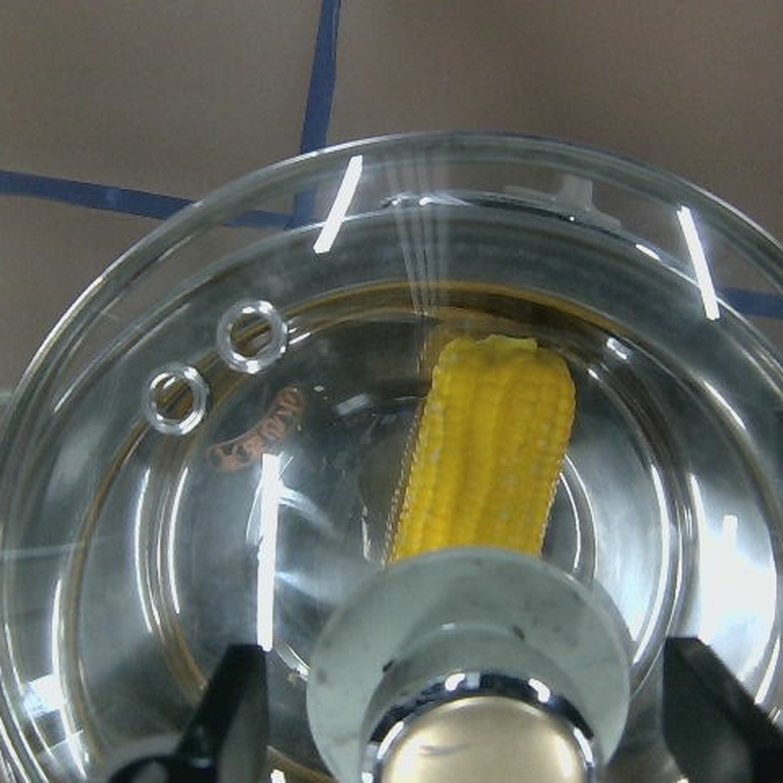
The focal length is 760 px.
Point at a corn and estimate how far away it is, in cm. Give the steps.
Location: (496, 416)
Opposite edges: (417, 439), (558, 471)
Span in the image = sqrt((558 - 417)**2 + (471 - 439)**2) = 145 px
Actual span ~ 4.7 cm
Depth = focal length * actual span / span in the image = 760 * 4.7 / 145 = 24.6 cm
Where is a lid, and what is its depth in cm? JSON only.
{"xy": [196, 477], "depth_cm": 25.4}
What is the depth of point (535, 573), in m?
0.17
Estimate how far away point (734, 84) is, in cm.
32.2
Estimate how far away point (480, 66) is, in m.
0.32
